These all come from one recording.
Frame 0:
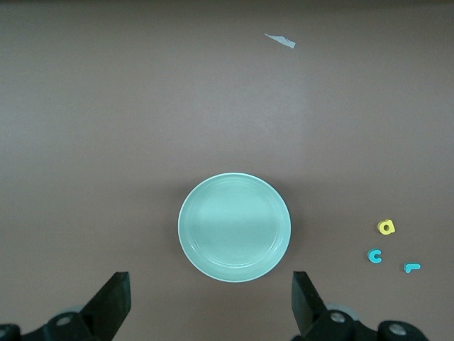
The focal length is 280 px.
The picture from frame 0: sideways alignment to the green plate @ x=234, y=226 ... Right by 19 mm
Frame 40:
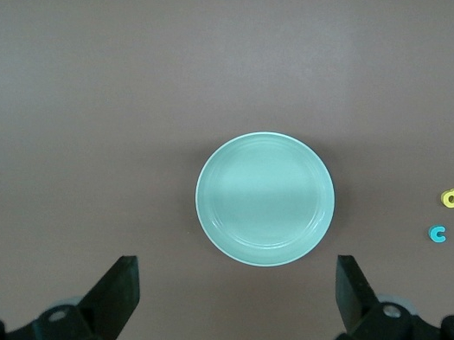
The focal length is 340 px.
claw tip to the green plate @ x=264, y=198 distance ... 336 mm
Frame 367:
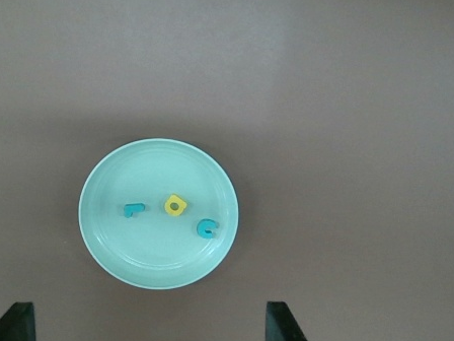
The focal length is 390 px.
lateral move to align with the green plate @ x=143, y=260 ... Left by 34 mm
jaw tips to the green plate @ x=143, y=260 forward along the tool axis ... 350 mm
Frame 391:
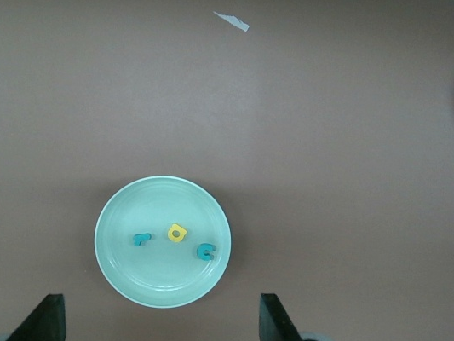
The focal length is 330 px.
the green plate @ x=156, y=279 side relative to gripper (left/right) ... Left
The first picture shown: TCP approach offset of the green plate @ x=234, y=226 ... 334 mm
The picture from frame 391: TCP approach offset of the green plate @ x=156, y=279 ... 331 mm
